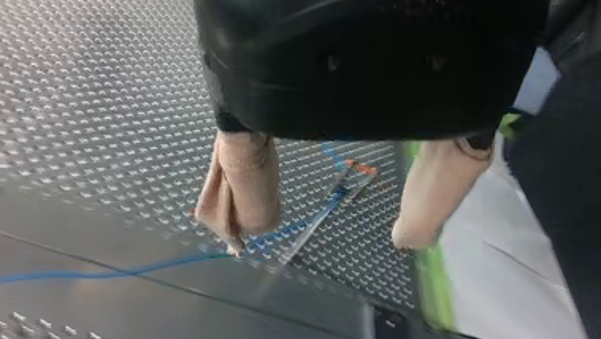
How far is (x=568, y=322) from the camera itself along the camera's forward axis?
74.4cm

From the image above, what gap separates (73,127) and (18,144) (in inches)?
2.46

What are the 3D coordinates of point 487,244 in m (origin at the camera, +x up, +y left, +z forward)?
(-0.124, -0.308, 0.782)

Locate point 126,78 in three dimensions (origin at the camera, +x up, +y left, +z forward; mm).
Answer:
(119, 227, 642)

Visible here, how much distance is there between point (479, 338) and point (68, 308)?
489 mm

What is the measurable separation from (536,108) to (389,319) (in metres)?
0.843

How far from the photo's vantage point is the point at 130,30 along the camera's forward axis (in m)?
0.718

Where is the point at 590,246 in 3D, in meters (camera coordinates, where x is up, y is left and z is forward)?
(-0.133, -0.502, 0.818)

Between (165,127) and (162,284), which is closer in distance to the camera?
(162,284)

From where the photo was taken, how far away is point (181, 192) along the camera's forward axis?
0.552 metres

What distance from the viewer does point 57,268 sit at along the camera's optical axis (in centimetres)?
42.9

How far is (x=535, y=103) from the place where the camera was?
1190mm

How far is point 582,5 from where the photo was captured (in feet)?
4.474

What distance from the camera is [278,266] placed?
543 millimetres

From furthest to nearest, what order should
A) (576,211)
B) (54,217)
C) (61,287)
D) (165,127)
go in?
(576,211) > (165,127) > (54,217) > (61,287)

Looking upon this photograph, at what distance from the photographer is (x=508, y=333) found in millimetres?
656

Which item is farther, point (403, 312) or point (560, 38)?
point (560, 38)

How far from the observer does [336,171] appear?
71.7 centimetres

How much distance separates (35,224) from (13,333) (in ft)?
0.347

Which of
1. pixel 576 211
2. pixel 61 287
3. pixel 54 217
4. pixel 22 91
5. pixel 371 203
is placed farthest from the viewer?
pixel 576 211

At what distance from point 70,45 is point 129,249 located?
0.314 metres

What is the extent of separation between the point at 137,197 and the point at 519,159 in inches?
33.19

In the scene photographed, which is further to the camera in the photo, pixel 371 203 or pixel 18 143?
pixel 371 203
